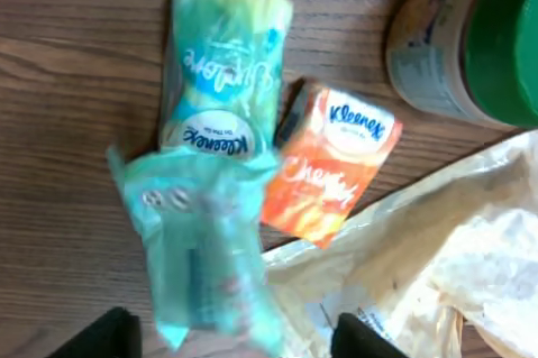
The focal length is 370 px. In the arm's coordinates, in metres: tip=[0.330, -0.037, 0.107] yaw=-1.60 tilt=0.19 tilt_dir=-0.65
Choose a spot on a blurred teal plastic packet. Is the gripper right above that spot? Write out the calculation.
Blurred teal plastic packet: at (199, 250)
Spot straight below the gripper: (216, 241)
Gap right in the image ~ -0.008 m
Gap up in the image ~ -0.005 m
Image right, in the arm's axes = (cos(yaw), sin(yaw)) = (cos(-1.60), sin(-1.60)) = (-0.029, -1.000)
Image up, in the arm's axes = (-sin(yaw), cos(yaw)) = (1.000, -0.029)
Move = gap right * image right + gap up * image up = -0.008 * (-0.029, -1.000) + (-0.005) * (1.000, -0.029) = (-0.005, 0.008) m
Goal = tip + move = (0.330, -0.037) + (-0.005, 0.008) = (0.325, -0.029) m
Length of the move = sqrt((-0.005)**2 + 0.008**2) = 0.009 m
Lined up (within 0.02 m)? 0.009 < 0.02, so yes
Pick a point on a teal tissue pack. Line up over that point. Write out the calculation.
Teal tissue pack: at (222, 75)
Spot straight below the gripper: (216, 241)
Gap right in the image ~ 0.004 m
Gap up in the image ~ 0.065 m
Image right, in the arm's axes = (cos(yaw), sin(yaw)) = (cos(-1.60), sin(-1.60)) = (-0.029, -1.000)
Image up, in the arm's axes = (-sin(yaw), cos(yaw)) = (1.000, -0.029)
Move = gap right * image right + gap up * image up = 0.004 * (-0.029, -1.000) + 0.065 * (1.000, -0.029) = (0.065, -0.006) m
Goal = tip + move = (0.330, -0.037) + (0.065, -0.006) = (0.395, -0.043) m
Length of the move = sqrt(0.065**2 + (-0.006)**2) = 0.065 m
Already lined up (within 0.02 m)? 0.065 >= 0.02, so no
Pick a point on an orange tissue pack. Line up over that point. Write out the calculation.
Orange tissue pack: at (329, 166)
Spot straight below the gripper: (216, 241)
Gap right in the image ~ 0.055 m
Gap up in the image ~ 0.025 m
Image right, in the arm's axes = (cos(yaw), sin(yaw)) = (cos(-1.60), sin(-1.60)) = (-0.029, -1.000)
Image up, in the arm's axes = (-sin(yaw), cos(yaw)) = (1.000, -0.029)
Move = gap right * image right + gap up * image up = 0.055 * (-0.029, -1.000) + 0.025 * (1.000, -0.029) = (0.023, -0.056) m
Goal = tip + move = (0.330, -0.037) + (0.023, -0.056) = (0.353, -0.093) m
Length of the move = sqrt(0.023**2 + (-0.056)**2) = 0.061 m
Already lined up (within 0.02 m)? 0.061 >= 0.02, so no
